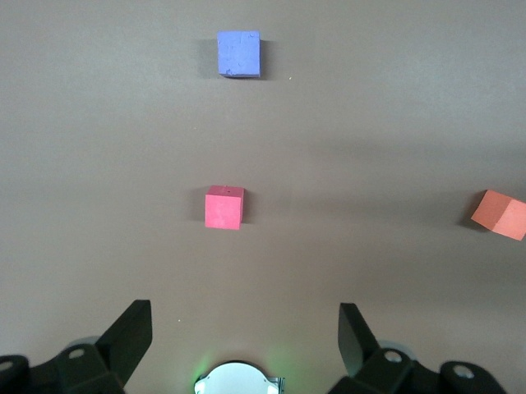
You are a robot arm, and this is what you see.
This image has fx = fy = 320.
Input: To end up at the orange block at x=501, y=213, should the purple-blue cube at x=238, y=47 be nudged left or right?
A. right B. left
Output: A. right
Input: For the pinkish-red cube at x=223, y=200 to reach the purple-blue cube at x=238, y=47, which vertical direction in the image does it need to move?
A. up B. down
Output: A. up
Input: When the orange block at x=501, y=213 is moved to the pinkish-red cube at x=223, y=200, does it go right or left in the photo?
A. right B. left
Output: B. left
